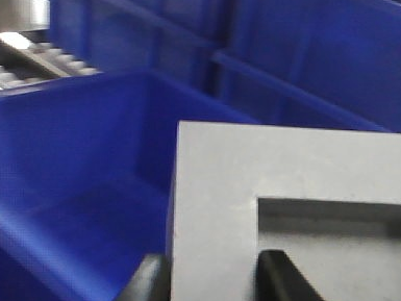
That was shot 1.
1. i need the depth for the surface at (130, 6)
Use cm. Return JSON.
{"estimate_cm": 96.6}
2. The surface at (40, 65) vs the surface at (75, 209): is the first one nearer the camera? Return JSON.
{"estimate": false}
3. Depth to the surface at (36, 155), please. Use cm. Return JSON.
{"estimate_cm": 61.0}
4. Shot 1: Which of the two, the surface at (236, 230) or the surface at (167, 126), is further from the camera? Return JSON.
{"estimate": "surface at (167, 126)"}
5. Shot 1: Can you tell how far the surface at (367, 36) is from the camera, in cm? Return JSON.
{"estimate_cm": 66.8}
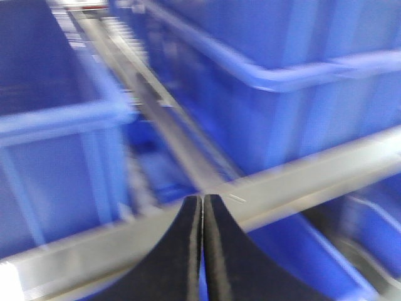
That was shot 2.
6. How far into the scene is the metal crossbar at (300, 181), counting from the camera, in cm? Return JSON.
{"estimate_cm": 51.7}
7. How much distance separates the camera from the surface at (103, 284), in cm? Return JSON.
{"estimate_cm": 32.3}
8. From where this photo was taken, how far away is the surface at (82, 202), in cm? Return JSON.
{"estimate_cm": 34.7}
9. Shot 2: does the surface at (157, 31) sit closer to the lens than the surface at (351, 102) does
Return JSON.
{"estimate": false}
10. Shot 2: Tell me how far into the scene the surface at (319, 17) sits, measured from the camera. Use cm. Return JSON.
{"estimate_cm": 39.0}
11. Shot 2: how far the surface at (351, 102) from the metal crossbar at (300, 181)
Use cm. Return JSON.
{"estimate_cm": 14.7}
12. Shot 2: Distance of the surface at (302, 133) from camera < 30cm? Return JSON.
{"estimate": false}
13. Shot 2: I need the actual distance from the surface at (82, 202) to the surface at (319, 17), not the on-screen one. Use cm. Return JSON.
{"estimate_cm": 35.8}
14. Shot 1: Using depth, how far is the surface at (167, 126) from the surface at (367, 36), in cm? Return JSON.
{"estimate_cm": 28.5}
